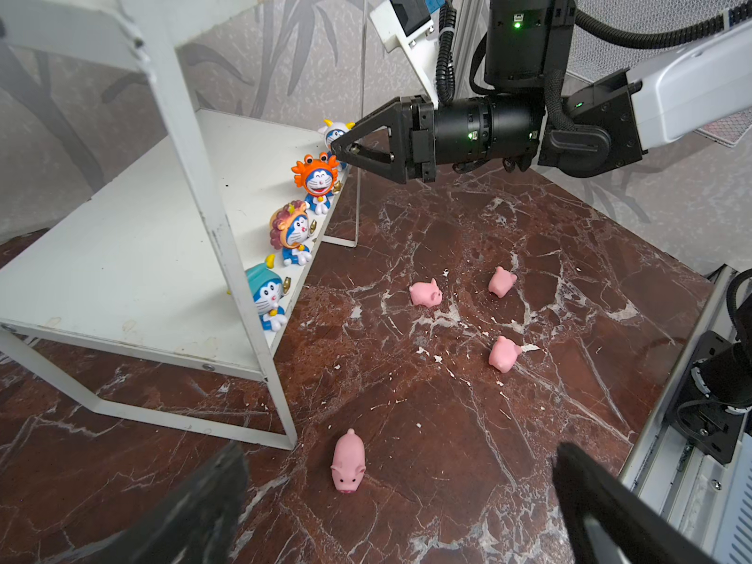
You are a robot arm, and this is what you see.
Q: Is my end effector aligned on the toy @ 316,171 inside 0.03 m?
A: No
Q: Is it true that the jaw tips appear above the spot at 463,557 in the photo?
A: Yes.
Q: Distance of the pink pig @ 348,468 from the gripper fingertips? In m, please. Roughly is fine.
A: I estimate 0.24 m.
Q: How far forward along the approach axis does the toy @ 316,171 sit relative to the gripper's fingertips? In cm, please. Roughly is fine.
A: Around 23 cm forward.
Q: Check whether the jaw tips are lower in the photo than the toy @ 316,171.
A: Yes.
